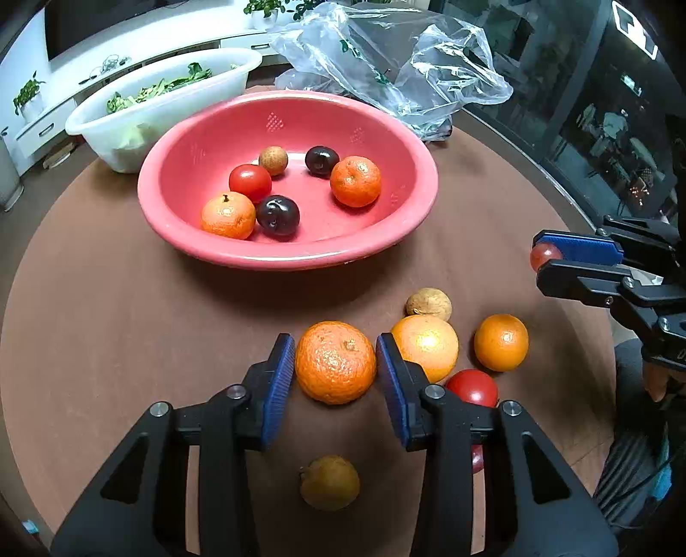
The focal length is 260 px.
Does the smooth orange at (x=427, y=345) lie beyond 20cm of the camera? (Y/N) N
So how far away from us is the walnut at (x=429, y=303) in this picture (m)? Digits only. 0.142
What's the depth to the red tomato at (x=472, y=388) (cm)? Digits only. 11.5
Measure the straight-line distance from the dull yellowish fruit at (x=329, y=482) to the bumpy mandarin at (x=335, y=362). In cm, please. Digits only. 5.5
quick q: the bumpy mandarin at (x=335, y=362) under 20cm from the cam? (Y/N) Y
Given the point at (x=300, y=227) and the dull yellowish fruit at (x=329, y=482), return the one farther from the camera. point at (x=300, y=227)
